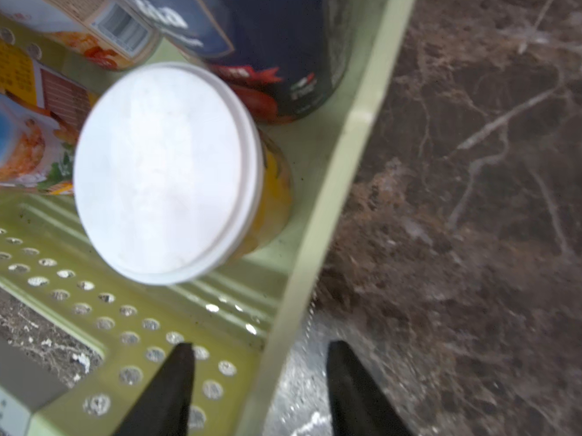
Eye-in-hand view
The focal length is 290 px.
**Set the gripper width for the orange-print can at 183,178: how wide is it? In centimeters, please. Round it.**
7cm.

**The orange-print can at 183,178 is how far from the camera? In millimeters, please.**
89mm.

